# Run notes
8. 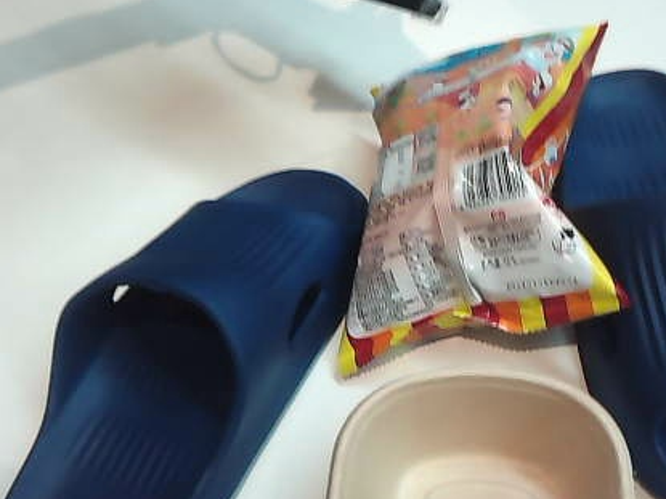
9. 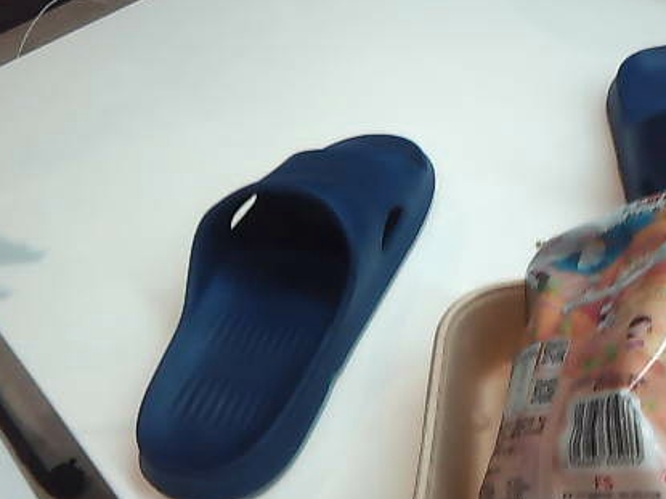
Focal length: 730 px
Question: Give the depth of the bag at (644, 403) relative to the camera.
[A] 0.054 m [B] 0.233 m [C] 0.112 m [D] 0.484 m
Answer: B

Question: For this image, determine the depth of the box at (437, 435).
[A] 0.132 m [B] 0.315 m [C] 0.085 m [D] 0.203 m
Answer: B

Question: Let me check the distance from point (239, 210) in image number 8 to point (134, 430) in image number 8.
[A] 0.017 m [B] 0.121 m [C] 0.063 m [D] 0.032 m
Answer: B

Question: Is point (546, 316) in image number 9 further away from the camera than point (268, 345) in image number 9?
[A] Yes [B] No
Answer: B

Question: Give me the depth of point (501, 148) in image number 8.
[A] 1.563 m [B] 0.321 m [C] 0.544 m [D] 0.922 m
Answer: B

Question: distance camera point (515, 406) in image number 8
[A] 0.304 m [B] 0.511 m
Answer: A

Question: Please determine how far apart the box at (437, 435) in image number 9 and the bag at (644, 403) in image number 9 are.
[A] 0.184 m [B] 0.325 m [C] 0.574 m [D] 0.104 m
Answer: D

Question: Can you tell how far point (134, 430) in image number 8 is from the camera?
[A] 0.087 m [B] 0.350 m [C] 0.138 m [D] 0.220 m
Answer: B

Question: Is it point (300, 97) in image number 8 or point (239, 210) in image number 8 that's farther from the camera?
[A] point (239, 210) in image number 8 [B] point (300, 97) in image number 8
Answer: B

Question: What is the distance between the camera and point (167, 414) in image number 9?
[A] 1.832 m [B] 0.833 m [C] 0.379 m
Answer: C

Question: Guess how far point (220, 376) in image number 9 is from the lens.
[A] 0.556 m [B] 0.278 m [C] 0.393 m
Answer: C

